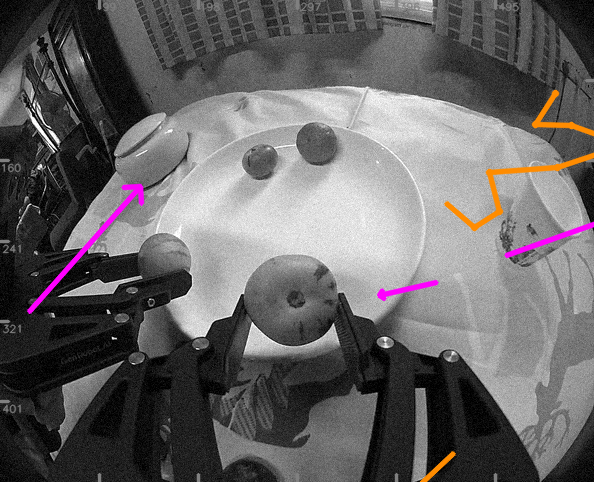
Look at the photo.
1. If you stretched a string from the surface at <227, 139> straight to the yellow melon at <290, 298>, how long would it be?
I'd say 0.285 m.
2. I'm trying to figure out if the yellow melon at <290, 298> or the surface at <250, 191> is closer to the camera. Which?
The yellow melon at <290, 298>, it seems.
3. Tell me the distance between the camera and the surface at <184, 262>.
I'd say 0.144 m.
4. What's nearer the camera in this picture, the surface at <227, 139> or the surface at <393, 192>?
The surface at <393, 192> is in front.
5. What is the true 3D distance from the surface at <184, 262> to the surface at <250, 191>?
Roughly 0.125 m.
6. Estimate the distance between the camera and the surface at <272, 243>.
It's about 0.204 m away.
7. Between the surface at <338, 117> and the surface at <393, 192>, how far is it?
I get 0.159 m.
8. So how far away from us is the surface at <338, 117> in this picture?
I'd estimate 0.279 m.
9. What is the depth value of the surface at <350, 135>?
Approximately 0.225 m.
